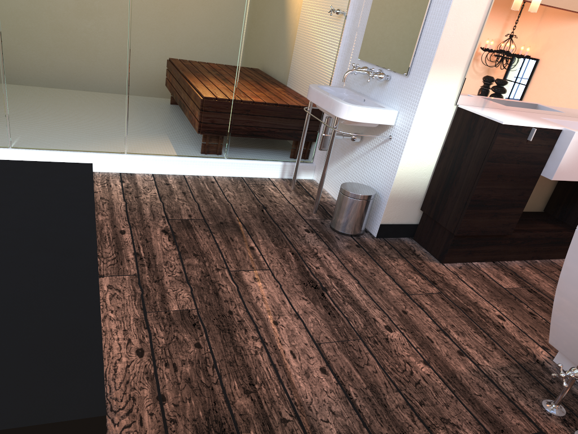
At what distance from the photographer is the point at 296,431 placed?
1.63 m

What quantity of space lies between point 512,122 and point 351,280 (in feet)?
3.68

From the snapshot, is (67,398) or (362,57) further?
(362,57)

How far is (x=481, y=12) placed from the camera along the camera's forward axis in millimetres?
2550

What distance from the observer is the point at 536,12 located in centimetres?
255

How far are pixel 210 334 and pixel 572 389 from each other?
4.91 ft

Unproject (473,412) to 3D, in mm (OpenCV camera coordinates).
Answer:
(680, 646, 1839)

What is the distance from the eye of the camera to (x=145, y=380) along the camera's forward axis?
5.62 ft

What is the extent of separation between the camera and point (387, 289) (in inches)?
100.0

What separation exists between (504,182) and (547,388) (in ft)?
3.69

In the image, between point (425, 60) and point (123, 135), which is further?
point (123, 135)

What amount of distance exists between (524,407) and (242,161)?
244 cm

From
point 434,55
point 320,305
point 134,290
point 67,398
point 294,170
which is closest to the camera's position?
point 67,398

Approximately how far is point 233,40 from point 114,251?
5.33 feet

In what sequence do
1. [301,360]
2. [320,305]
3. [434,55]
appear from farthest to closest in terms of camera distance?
[434,55] → [320,305] → [301,360]

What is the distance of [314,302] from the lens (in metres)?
2.31

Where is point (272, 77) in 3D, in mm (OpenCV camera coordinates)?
(-114, -1090, 3425)

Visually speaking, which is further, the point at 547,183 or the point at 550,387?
the point at 547,183

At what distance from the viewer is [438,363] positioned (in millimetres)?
2061

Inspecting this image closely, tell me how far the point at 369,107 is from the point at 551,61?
1.06 metres

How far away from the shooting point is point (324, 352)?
200 centimetres

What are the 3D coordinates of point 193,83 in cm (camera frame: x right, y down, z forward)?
(-63, -100, 327)

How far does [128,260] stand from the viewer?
7.80 ft
